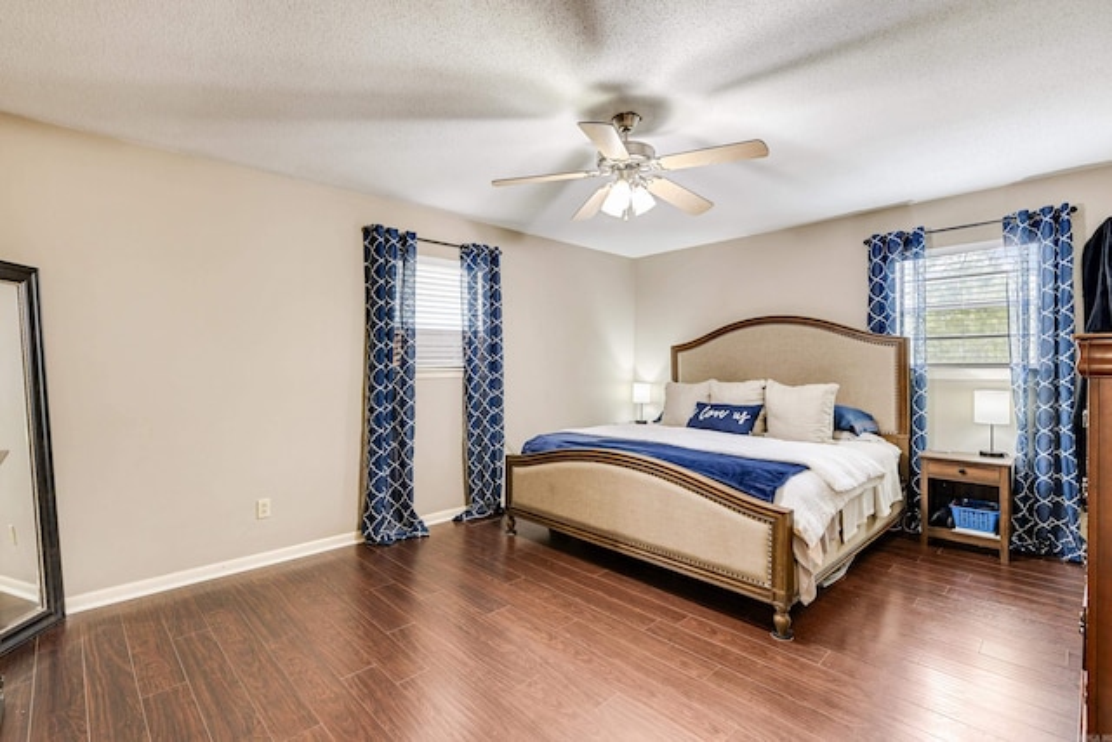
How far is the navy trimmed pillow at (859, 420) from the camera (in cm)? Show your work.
Opposite edges: (833, 416), (879, 427)
Actual span ≈ 33.9 cm
Span in pixels = √((879 − 833)² + (427 − 416)²) = 47 px
Focal length ≈ 540 px
Depth = focal length × actual span ÷ span in pixels = 540 × 33.9 ÷ 47 = 389.5 cm
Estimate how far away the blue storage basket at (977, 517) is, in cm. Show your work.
Opposite edges: (950, 517), (999, 517)
Actual span ≈ 31.7 cm
Span in pixels = 999 − 950 = 49 px
Depth = focal length × actual span ÷ span in pixels = 540 × 31.7 ÷ 49 = 349.3 cm
